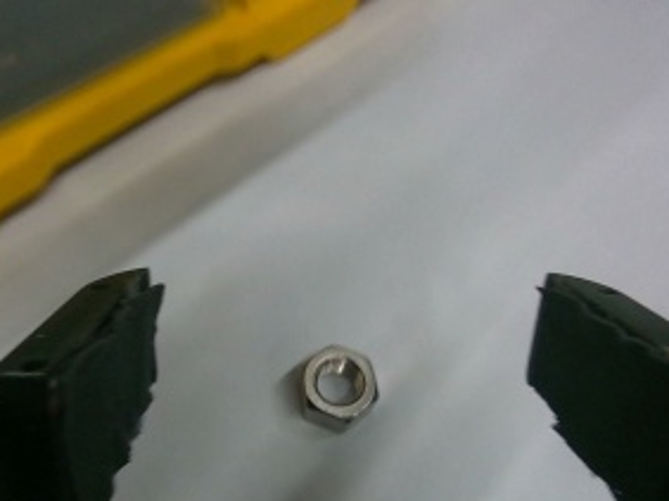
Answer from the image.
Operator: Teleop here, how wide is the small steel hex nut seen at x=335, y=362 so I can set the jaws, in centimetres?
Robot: ~2.4cm
